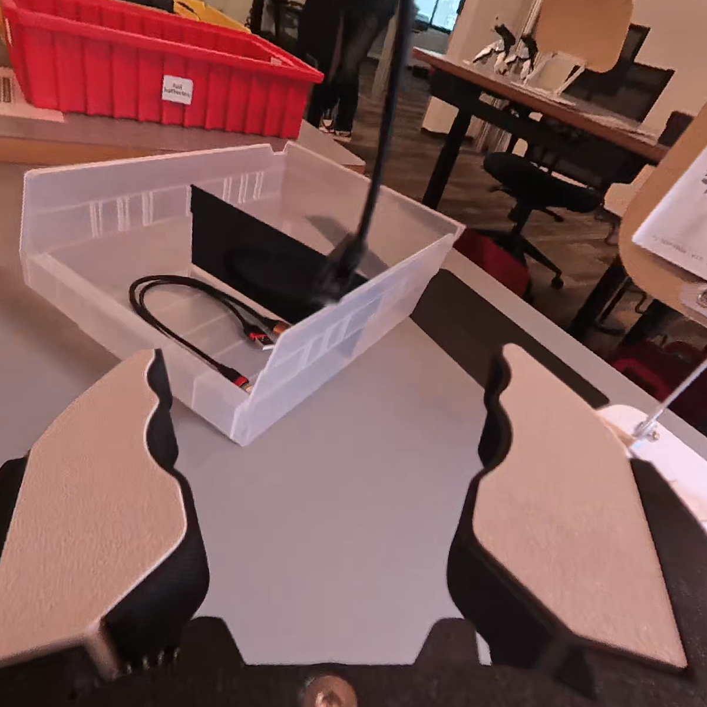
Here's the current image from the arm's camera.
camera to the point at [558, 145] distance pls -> Roughly 5.6 feet from the viewpoint.
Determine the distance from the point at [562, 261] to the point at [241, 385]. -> I'd say 10.7 feet.
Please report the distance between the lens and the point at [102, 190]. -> Its depth is about 1.1 feet.
